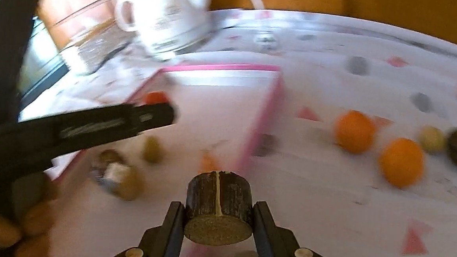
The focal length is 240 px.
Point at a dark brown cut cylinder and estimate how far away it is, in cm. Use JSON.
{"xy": [217, 198], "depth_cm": 11.1}
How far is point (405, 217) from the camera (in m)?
0.14
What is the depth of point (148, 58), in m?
0.49
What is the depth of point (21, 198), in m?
0.10
